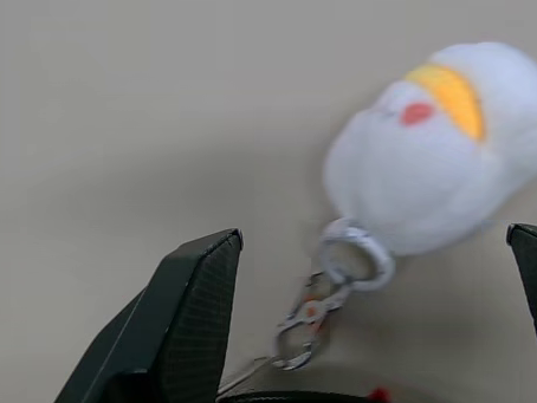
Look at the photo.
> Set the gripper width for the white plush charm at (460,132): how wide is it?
4.5 cm
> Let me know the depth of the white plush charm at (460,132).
11.9 cm
